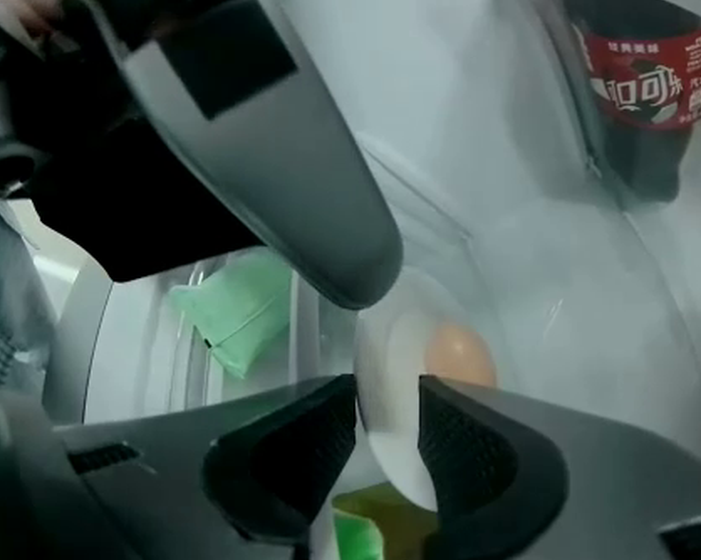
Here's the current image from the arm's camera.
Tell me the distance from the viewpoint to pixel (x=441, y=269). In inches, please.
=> Estimated at 15 inches.
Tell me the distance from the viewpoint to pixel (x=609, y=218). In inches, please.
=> Estimated at 8 inches.
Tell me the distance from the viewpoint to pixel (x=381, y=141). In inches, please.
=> Estimated at 9 inches.
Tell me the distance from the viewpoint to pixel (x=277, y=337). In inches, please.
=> Estimated at 11 inches.
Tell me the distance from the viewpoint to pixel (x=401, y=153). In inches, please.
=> Estimated at 9 inches.
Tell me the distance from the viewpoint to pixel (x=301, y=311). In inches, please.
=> Estimated at 5 inches.
